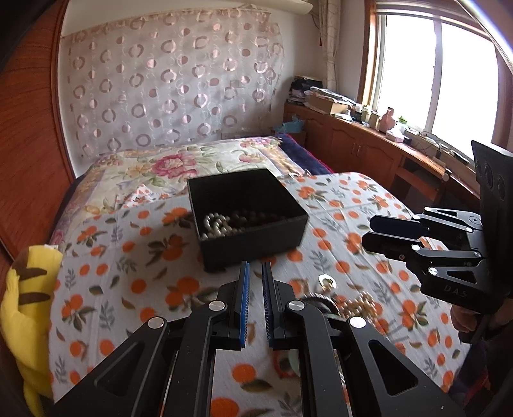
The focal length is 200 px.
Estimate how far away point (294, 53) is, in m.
1.623
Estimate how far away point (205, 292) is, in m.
0.200
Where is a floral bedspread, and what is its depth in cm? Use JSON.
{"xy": [132, 265], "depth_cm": 21.3}
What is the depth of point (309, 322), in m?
0.065
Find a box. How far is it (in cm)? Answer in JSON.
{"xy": [255, 190], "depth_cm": 31.5}
